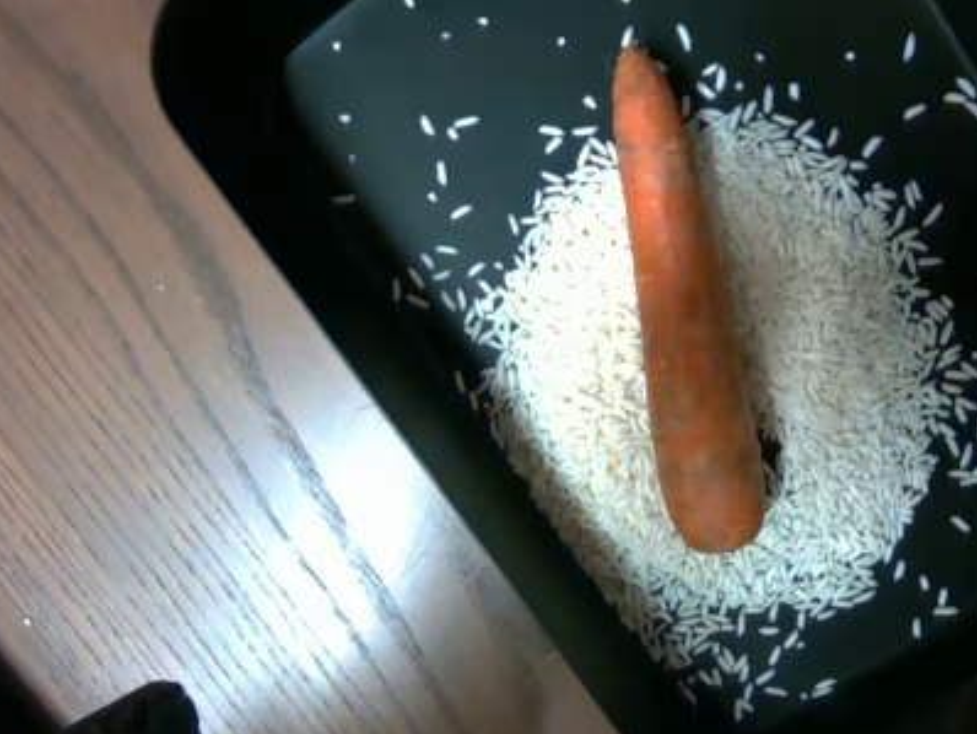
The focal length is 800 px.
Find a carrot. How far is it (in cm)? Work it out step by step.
Position in the image: (700, 413)
Edge pixels: (655, 61), (720, 550)
Size in pixels = √((720 - 655)² + (550 - 61)²) = 493 px
Real size ≈ 12.8 cm
Depth = focal length · real size / size in pixels = 800 · 12.8 / 493 = 20.8 cm
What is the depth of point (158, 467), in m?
0.256
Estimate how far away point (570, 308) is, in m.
0.230
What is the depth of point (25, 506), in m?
0.263
